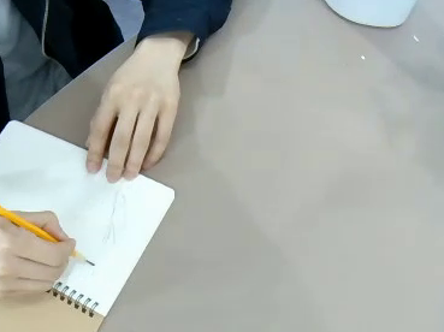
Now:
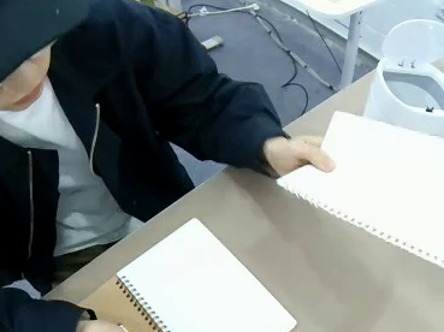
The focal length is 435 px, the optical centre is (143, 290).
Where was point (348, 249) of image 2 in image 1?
[308, 113]
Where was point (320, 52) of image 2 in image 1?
out of view
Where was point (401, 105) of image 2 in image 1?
out of view
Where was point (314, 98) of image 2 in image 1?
out of view
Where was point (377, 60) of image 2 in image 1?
out of view
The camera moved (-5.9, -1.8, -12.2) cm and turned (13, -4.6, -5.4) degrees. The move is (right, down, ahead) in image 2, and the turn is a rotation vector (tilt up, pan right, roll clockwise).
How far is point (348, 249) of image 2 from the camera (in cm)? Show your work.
In image 1: (308, 113)
Lens distortion: too large to triangulate
Estimated depth ~ 56.6 cm
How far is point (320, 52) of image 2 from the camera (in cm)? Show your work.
In image 1: out of view, so can't triangulate
Estimated depth ~ 196.4 cm
